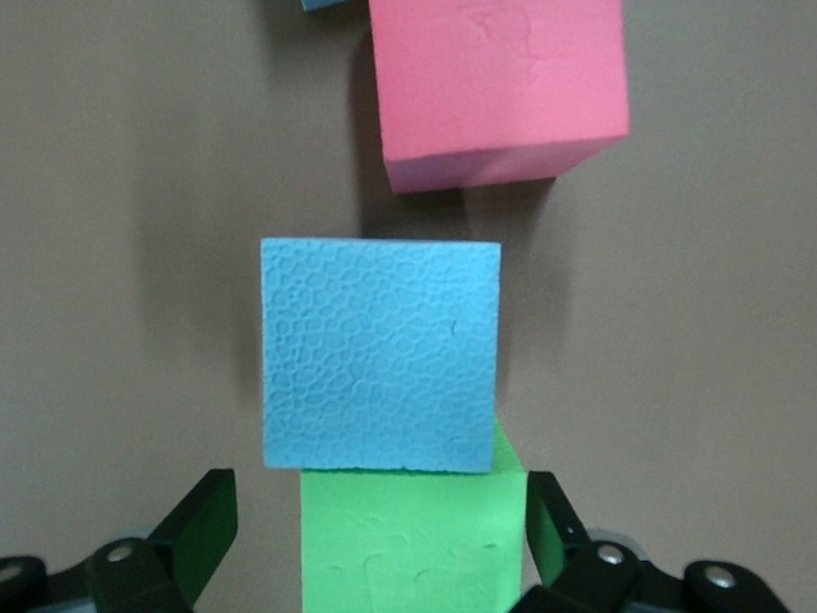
the light blue block at (381, 326) span across: 2 in.
the light blue block at (381, 326) observed depth: 5 in.
sensor-to-green block at (396, 542) distance: 5 in.
point-to-point distance the green block at (396, 542)–the light blue block at (381, 326): 2 in.
